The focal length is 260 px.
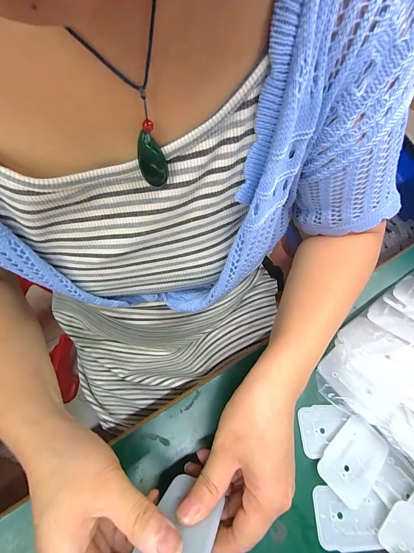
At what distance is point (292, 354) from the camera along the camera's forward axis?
0.197 m

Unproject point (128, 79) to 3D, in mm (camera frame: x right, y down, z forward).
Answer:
(-37, -94, 123)

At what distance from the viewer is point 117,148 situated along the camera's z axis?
0.476ft

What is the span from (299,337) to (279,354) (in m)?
0.024

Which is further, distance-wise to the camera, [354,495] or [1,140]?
[354,495]

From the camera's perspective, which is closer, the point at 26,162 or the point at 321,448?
the point at 26,162

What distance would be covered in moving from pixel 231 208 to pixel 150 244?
0.068 metres

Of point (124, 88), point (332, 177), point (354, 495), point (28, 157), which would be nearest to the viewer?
point (124, 88)

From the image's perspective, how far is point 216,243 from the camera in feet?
0.712

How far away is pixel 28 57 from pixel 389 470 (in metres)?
0.399

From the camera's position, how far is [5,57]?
115 mm

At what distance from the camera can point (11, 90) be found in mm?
124

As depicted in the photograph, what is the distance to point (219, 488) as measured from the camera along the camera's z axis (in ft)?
0.569

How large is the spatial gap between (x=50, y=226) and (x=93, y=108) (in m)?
0.085

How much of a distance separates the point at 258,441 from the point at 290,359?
2.37 inches

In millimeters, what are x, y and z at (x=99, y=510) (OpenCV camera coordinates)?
(-63, 138, 152)

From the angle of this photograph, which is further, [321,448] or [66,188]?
[321,448]

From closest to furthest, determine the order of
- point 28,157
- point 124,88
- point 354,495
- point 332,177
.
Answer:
1. point 124,88
2. point 28,157
3. point 332,177
4. point 354,495

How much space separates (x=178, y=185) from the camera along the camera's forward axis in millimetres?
168

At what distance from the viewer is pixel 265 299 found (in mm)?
444

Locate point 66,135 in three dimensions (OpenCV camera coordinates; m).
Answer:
(-0.074, -0.074, 0.136)

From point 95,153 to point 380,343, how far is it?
29.6 cm

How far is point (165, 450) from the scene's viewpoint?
0.244 meters
